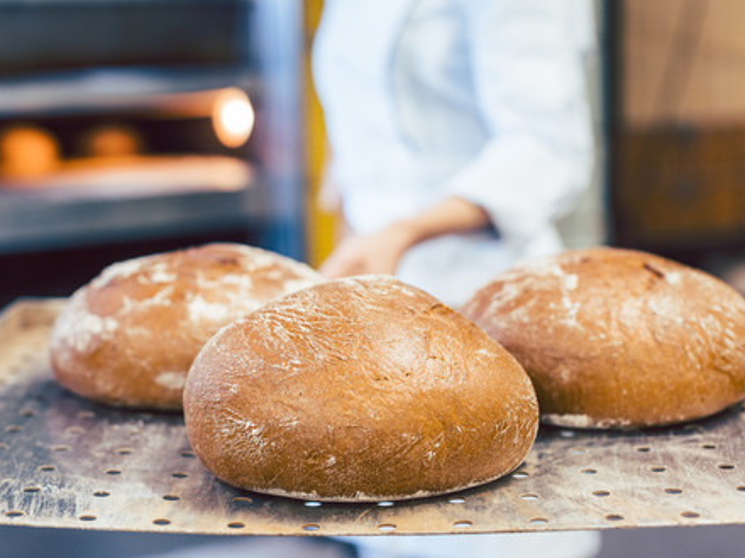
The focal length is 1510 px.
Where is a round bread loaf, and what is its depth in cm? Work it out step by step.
Location: (358, 398)
Endpoints: (185, 394), (534, 401)
Size in the image = √((534 − 185)² + (401 − 394)²) = 349 px
True size ≈ 22.0 cm
Depth = focal length × true size ÷ size in the image = 1510 × 22.0 ÷ 349 = 95.2 cm
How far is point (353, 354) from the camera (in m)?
0.956
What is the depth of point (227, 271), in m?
1.162
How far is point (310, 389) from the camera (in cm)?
94.4
